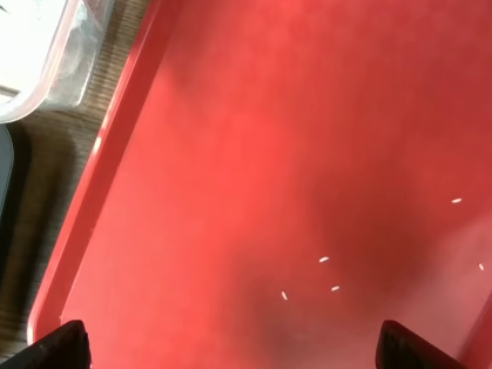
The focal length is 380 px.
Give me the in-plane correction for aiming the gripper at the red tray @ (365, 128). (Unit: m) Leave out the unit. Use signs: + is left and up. -0.081, 0.010
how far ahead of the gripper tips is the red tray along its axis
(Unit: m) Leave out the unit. 0.165
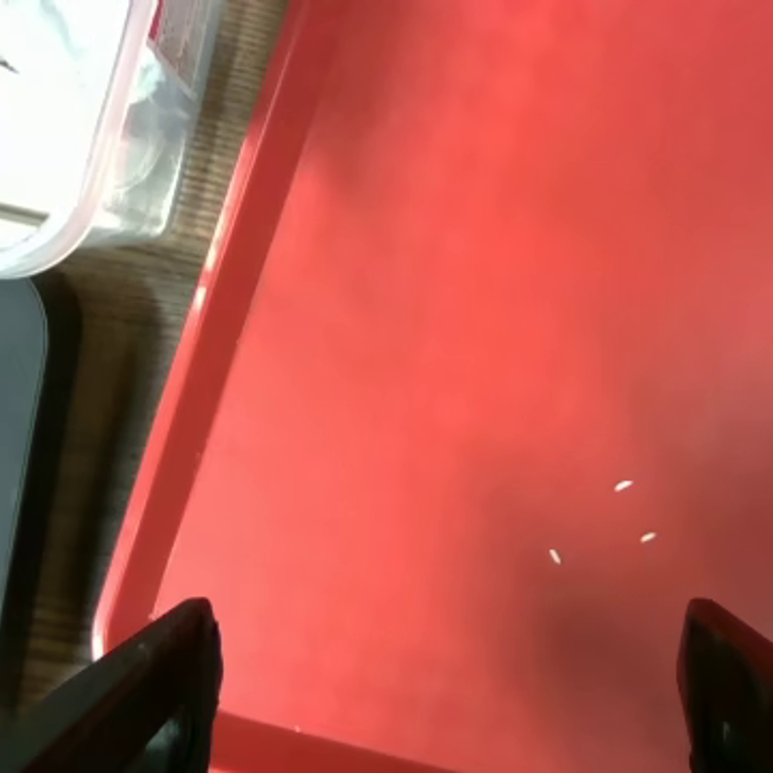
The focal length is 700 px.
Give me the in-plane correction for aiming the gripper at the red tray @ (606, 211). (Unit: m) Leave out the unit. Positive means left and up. -0.051, 0.023
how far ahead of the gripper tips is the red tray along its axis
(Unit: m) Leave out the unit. 0.165
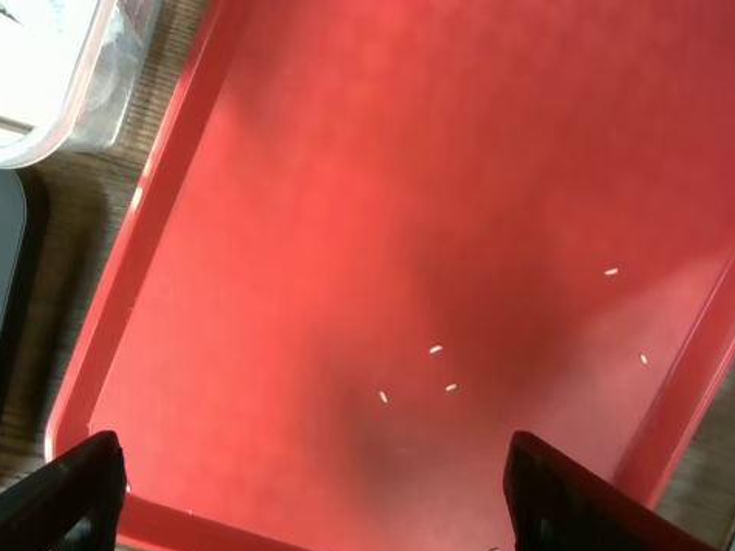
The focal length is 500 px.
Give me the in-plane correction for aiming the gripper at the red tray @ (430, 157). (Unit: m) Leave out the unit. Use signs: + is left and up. -0.052, 0.021
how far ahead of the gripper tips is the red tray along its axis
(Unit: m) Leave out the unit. 0.164
